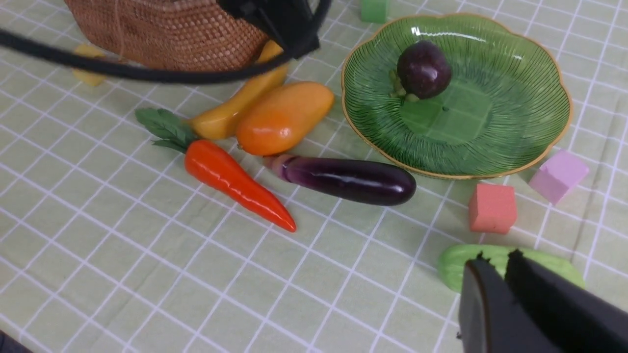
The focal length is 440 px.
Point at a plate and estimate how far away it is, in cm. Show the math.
Position in the image: (514, 127)
Endpoints: (342, 102), (566, 91)
Size in the image = √((566 − 342)² + (102 − 91)²) = 224 px
True size ≈ 24.7 cm
Distance from the camera = focal length × true size ÷ size in the image = 440 × 24.7 ÷ 224 = 48.5 cm
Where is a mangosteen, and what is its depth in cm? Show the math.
Position in the image: (424, 68)
Endpoints: (410, 46), (436, 95)
Size in the image = √((436 − 410)² + (95 − 46)²) = 55 px
True size ≈ 6.2 cm
Distance from the camera = focal length × true size ÷ size in the image = 440 × 6.2 ÷ 55 = 49.6 cm
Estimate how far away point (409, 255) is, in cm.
43.6
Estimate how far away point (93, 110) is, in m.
0.563
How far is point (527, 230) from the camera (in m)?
0.445
